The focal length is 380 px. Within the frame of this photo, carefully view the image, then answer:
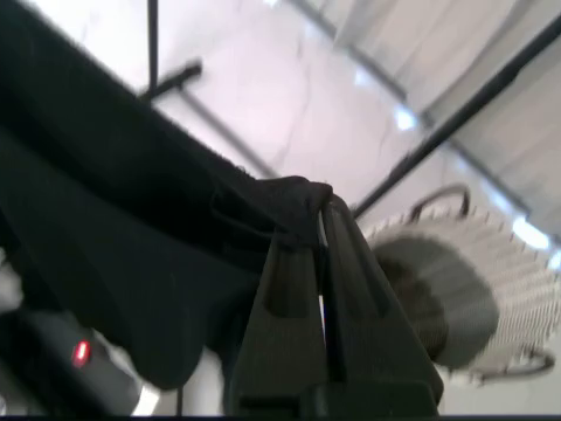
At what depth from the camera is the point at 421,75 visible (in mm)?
1457

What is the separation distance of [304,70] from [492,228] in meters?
0.94

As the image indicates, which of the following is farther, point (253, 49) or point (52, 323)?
point (253, 49)

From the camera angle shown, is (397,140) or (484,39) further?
(397,140)

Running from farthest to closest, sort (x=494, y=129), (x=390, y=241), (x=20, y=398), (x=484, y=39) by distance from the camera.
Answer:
(x=494, y=129) > (x=484, y=39) > (x=390, y=241) > (x=20, y=398)

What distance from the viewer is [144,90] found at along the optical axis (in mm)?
1186

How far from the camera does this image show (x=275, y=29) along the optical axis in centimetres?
150.9

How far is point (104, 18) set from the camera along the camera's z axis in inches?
50.46

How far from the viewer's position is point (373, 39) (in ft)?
4.92

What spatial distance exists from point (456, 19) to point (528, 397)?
4.074 ft

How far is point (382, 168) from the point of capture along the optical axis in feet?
4.50

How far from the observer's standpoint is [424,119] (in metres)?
1.51

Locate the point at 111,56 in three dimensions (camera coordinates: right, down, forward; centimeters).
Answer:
(-55.0, -50.1, 122.6)

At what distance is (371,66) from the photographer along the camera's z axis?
1.55 m

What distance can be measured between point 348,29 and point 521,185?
2.922ft

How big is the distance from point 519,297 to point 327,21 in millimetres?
1258

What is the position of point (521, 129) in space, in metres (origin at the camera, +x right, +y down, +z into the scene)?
(0.841, -0.283, 1.314)

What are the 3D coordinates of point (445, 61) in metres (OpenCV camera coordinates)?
(0.595, -0.537, 1.361)

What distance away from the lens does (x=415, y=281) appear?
104.7 centimetres

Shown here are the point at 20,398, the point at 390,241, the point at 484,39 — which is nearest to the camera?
the point at 20,398

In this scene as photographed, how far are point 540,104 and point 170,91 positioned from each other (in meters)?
1.21

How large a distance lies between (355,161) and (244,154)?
1.320 ft
